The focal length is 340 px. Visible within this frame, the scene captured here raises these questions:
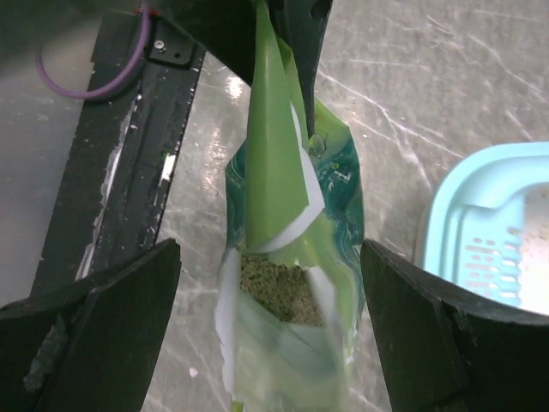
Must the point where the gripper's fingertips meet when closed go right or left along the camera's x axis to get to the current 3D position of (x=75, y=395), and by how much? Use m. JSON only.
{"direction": "left", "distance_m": 0.042}

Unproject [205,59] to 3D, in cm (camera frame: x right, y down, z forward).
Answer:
(-8.9, -17.0, 39.5)

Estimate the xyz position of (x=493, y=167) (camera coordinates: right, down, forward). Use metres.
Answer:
(0.181, -0.031, 0.284)

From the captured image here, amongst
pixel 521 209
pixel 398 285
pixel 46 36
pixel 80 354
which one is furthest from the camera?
pixel 46 36

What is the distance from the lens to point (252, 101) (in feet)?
0.306

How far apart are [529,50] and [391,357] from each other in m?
0.467

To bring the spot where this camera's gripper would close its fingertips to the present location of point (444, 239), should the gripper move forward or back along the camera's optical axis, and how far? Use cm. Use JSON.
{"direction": "forward", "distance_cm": 13.5}

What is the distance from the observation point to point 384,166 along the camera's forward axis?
38.8 centimetres

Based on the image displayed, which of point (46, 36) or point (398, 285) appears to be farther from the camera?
point (46, 36)

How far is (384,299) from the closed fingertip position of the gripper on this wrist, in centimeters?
5.6

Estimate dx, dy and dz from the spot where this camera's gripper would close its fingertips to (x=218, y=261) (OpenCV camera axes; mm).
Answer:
(-64, 45, 223)

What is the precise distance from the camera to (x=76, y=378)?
75 millimetres

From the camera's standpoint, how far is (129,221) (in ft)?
1.223

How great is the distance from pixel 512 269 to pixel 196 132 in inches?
13.33

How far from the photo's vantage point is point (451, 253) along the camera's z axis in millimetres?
279

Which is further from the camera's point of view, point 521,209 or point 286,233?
point 521,209

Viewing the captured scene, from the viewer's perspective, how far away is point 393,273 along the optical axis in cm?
10.4

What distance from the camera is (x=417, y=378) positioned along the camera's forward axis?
8.6 centimetres

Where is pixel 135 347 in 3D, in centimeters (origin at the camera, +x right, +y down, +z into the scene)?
(-4.5, 4.5, 10.5)

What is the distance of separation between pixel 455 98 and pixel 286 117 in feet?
1.251

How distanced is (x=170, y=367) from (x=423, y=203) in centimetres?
33.4

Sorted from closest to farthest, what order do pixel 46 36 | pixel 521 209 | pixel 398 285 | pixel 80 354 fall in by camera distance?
pixel 80 354
pixel 398 285
pixel 521 209
pixel 46 36

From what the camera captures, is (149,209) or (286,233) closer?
(286,233)

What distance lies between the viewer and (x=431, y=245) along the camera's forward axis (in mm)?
288

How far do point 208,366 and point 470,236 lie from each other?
28.9 centimetres

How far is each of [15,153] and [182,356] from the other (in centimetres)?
29.3

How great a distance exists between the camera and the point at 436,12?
0.409 meters
